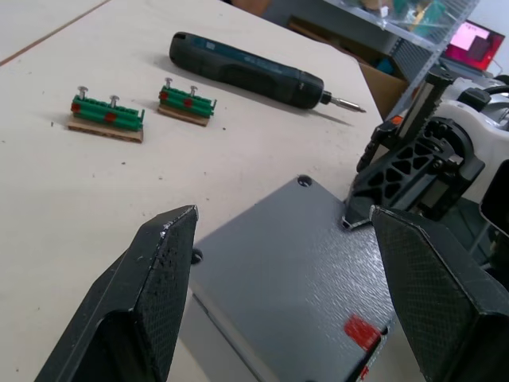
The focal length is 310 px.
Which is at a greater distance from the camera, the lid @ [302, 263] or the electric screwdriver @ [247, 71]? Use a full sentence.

Of the lid @ [302, 263] and the electric screwdriver @ [247, 71], the one farther from the camera is the electric screwdriver.

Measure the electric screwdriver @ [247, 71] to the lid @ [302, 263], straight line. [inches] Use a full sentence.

Going straight from the electric screwdriver @ [247, 71] to the lid @ [302, 263] covers 10.1 inches.

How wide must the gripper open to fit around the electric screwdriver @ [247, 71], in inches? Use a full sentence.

From the image, the width of the electric screwdriver @ [247, 71] is estimated at 1.4 inches.

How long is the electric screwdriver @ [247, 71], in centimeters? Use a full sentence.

The actual length of the electric screwdriver @ [247, 71] is close to 23.8 centimeters.

